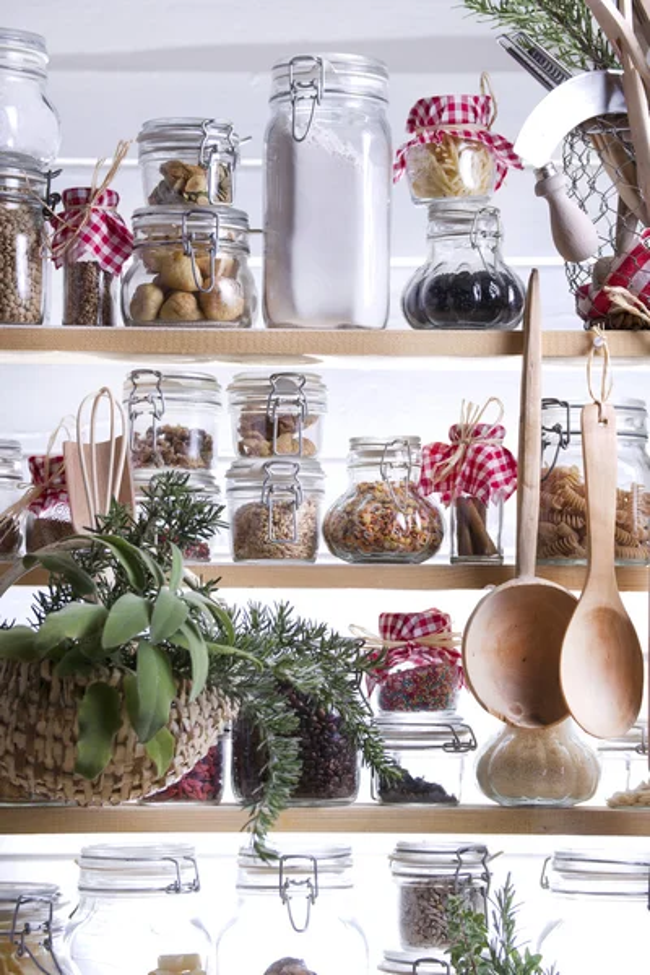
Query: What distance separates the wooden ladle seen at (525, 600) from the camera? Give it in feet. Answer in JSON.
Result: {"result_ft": 5.9}
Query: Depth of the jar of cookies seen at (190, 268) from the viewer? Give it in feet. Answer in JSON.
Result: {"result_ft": 5.9}
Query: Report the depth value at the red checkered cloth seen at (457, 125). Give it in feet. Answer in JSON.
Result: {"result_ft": 6.0}
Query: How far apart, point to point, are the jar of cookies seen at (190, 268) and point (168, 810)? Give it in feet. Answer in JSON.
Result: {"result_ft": 1.5}
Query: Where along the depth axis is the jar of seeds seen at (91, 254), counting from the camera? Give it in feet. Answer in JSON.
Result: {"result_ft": 6.1}
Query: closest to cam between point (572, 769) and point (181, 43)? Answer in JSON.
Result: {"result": "point (572, 769)"}
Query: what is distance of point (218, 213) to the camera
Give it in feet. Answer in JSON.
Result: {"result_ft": 5.9}
